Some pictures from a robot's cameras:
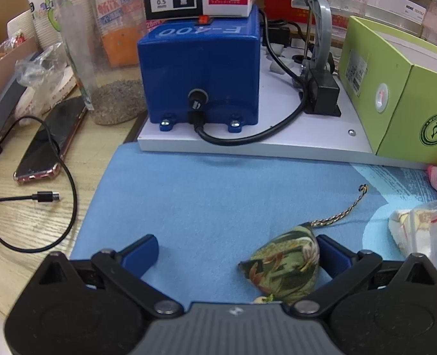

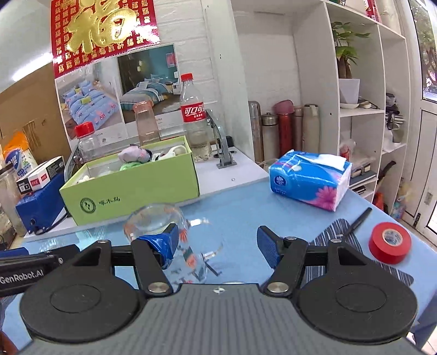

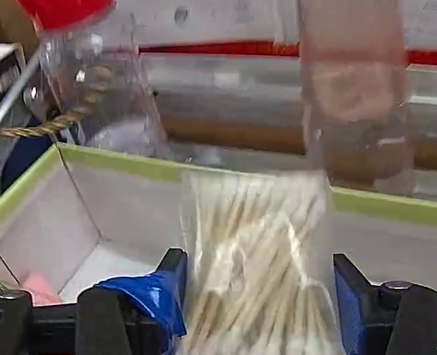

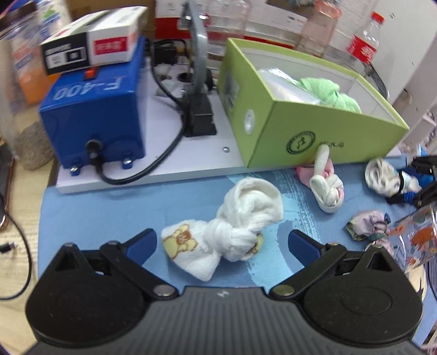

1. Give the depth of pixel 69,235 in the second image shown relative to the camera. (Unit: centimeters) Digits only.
35
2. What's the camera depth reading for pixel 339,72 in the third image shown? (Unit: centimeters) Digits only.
24
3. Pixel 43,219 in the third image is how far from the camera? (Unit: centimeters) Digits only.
32
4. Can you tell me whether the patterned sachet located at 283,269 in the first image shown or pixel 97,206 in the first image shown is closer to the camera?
patterned sachet located at 283,269 in the first image shown
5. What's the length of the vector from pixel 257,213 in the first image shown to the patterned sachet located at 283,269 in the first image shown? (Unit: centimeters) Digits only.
6
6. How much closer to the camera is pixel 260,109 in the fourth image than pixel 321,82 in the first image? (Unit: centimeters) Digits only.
3
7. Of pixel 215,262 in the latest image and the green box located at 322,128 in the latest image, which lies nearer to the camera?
pixel 215,262 in the latest image
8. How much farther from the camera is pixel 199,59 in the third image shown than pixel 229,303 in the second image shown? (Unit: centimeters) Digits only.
30
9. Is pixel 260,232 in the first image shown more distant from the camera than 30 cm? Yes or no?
no
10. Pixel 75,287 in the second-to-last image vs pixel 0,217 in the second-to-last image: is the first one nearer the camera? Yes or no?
no
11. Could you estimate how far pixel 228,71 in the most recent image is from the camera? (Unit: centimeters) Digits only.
24
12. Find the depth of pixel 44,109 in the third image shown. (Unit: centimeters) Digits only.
35
